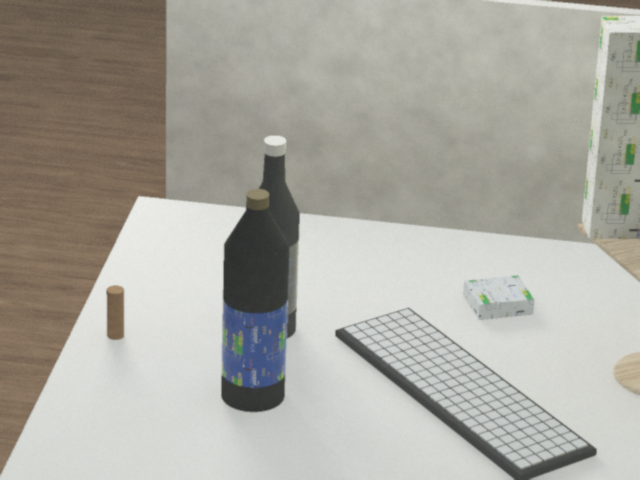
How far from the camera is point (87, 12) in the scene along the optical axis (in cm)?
675.7

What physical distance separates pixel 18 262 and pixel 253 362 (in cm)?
230.9

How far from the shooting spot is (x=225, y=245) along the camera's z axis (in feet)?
10.54

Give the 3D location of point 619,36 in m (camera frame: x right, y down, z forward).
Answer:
(0.390, -0.265, 3.152)

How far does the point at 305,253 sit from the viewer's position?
145.40 inches

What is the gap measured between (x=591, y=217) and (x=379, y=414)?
0.39m

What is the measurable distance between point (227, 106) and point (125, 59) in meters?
2.50

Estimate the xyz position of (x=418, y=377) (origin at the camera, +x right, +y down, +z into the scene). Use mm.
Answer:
(136, 190, 3354)

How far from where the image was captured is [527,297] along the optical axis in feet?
11.62

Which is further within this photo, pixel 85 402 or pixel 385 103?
pixel 385 103

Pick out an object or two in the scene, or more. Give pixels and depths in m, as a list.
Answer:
- box (498, 297): 3.540 m
- bottle (254, 309): 3.215 m

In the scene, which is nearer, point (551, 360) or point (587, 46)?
point (551, 360)

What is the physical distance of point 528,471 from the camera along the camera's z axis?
3.16 meters

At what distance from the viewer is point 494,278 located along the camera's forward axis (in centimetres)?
359.0

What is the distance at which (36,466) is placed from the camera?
3.16 meters

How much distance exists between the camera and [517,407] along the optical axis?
10.807ft

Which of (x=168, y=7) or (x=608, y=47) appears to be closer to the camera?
(x=608, y=47)

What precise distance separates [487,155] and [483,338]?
58.2cm
